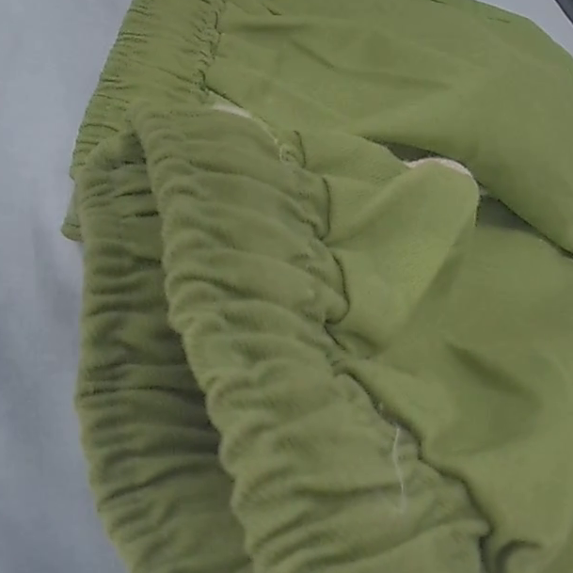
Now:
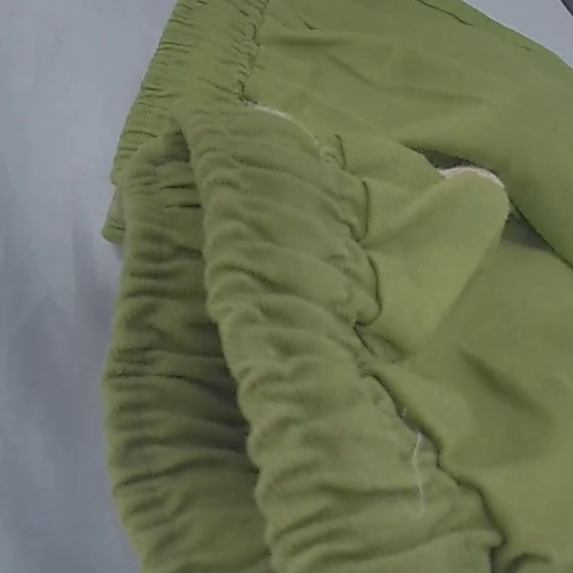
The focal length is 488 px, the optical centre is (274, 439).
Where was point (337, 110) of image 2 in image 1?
[300, 94]
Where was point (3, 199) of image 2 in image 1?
out of view
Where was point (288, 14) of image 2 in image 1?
[249, 0]
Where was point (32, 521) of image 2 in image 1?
out of view
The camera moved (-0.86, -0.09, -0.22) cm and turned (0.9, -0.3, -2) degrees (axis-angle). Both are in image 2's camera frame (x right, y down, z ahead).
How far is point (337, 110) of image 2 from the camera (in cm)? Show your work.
Same point in image 1: (300, 94)
Lens distortion: too large to triangulate
Depth: about 16.1 cm
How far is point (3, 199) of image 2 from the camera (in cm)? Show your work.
Same point in image 1: out of view, so can't triangulate
Depth: about 11.0 cm
